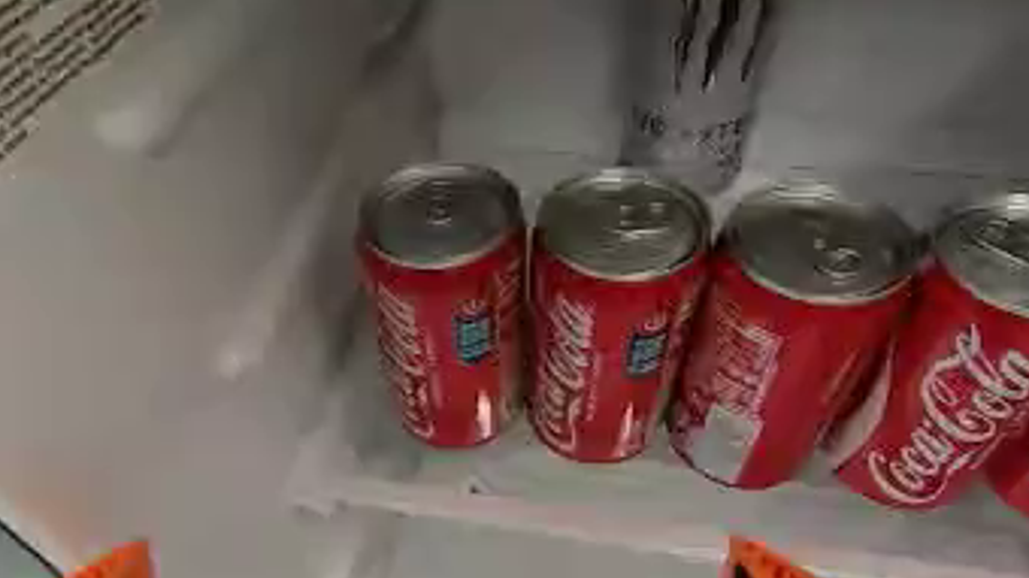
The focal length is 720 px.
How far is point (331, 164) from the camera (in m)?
0.298
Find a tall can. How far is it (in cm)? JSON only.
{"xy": [440, 234], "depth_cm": 23.3}
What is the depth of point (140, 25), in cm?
17.4
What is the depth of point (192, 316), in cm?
21.5
